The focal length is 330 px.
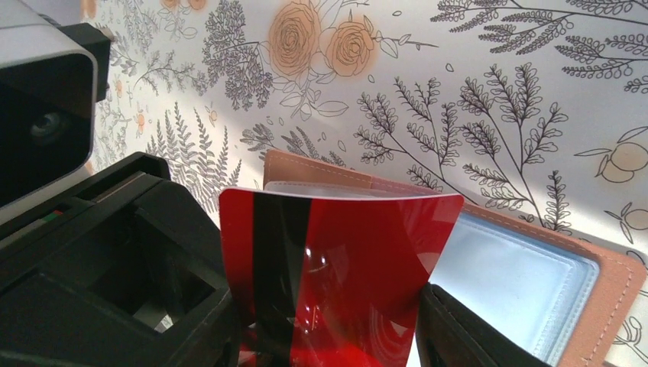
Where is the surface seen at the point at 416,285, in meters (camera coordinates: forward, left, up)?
(0.093, -0.026, -0.028)

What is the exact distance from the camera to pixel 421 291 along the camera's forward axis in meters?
0.092

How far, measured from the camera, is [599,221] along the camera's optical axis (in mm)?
112

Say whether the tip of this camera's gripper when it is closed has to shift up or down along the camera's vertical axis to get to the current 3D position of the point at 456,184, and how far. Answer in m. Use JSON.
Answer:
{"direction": "up", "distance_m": 0.035}

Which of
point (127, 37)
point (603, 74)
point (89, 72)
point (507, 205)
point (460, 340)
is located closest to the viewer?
point (460, 340)

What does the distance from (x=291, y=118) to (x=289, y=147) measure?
0.67 inches

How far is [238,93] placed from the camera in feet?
0.729

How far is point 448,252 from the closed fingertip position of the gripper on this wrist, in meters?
0.063

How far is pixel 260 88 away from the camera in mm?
208

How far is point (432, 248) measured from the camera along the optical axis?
0.091 metres

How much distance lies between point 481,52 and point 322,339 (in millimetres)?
119

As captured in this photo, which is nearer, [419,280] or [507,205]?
[419,280]

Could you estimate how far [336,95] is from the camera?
173 mm

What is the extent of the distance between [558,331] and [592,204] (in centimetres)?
4.6

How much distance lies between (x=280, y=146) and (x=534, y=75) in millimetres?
136

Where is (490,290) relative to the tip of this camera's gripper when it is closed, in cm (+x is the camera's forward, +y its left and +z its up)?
(3.1, -6.2, -0.6)

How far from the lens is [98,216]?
109 mm

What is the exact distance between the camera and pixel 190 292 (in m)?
0.135

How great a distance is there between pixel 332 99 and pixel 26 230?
13.6cm

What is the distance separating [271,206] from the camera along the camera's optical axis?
0.078 metres

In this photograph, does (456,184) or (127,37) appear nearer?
(456,184)

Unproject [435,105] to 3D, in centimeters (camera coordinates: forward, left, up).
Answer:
(14.1, -4.8, 3.5)

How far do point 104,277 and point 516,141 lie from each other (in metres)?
0.158

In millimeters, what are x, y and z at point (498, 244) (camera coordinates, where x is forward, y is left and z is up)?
(123, -65, -22)

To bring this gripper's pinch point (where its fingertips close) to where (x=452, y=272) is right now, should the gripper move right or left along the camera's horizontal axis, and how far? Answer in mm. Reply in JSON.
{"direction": "right", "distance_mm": 50}

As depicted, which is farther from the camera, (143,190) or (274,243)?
(143,190)

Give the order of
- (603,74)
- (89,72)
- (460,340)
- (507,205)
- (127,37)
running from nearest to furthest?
(460,340), (89,72), (603,74), (507,205), (127,37)
